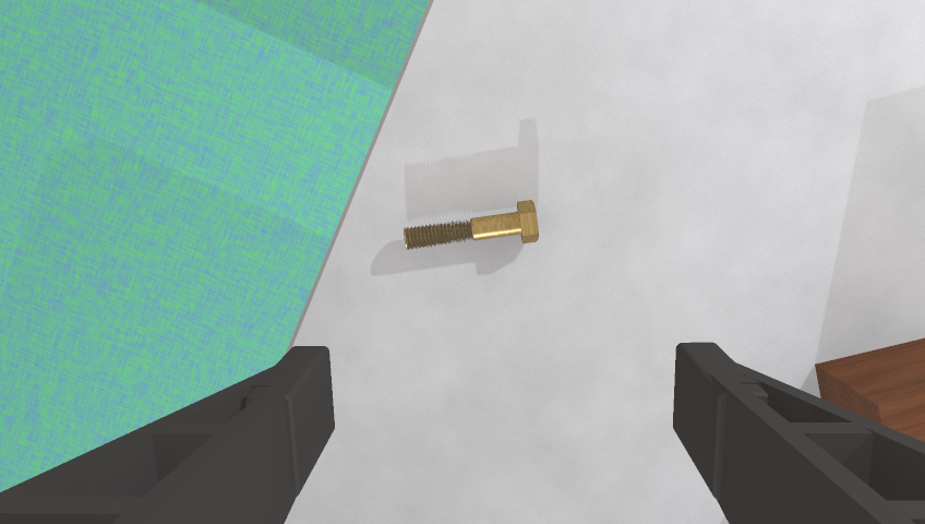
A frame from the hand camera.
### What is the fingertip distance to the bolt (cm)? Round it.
13 centimetres

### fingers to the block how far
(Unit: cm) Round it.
19 centimetres

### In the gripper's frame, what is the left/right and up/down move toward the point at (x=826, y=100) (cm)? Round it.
14 centimetres to the right, 7 centimetres up

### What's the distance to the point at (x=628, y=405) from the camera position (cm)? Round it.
29 centimetres

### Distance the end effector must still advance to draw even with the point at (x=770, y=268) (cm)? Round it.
15 centimetres

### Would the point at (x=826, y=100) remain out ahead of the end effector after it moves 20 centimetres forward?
no

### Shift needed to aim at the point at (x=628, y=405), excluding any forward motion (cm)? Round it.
6 centimetres to the right, 7 centimetres down

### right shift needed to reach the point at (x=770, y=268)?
yes

